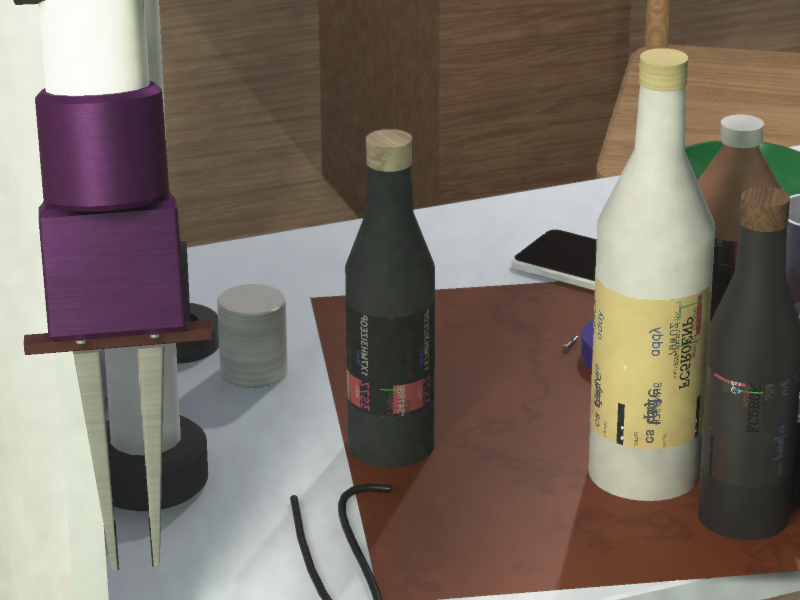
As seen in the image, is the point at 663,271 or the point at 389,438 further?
the point at 389,438

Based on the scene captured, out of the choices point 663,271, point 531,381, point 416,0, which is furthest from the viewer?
point 416,0

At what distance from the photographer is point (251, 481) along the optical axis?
1676 millimetres

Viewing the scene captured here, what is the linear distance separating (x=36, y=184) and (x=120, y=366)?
0.339 m

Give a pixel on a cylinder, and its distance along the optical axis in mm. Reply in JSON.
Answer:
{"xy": [252, 335], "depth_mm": 1771}

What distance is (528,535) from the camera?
1613mm

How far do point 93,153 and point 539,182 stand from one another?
2.339 metres

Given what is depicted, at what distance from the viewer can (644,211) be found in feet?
5.141

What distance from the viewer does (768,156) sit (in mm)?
2107

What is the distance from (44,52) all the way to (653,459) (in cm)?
64.8

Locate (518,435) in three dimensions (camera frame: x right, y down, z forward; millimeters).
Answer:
(83, 94, 1729)

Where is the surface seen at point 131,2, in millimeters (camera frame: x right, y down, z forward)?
(-120, -133, 1111)

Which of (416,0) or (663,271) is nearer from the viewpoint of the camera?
(663,271)

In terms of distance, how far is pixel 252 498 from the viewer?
5.434 feet

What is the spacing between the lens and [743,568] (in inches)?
62.11

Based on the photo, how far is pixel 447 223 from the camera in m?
2.039

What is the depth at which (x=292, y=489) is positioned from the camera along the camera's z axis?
5.467 feet

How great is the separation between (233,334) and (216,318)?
76 mm
